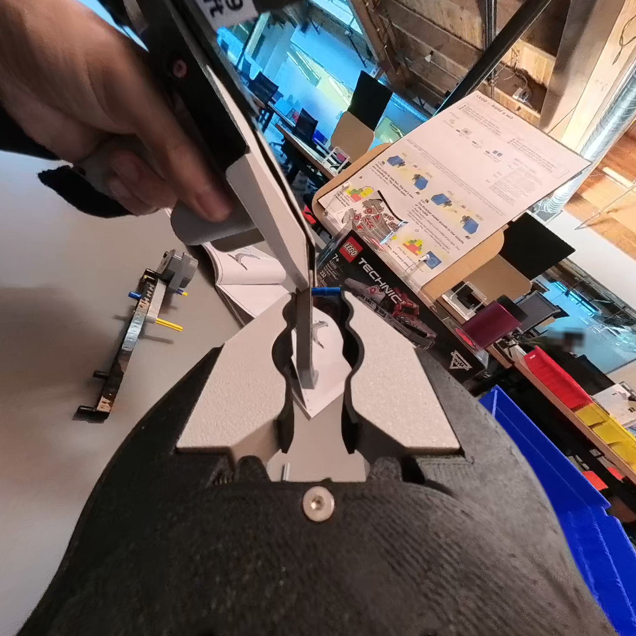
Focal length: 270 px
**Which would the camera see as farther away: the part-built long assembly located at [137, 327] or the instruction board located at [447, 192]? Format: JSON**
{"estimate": "instruction board"}

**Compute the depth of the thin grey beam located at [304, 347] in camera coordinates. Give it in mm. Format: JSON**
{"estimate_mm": 142}

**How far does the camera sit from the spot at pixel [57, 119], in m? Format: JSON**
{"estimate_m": 0.127}

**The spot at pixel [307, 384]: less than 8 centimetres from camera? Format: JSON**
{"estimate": false}

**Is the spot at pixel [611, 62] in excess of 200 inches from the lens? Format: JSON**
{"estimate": false}

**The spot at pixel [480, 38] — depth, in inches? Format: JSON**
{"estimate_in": 160.8}

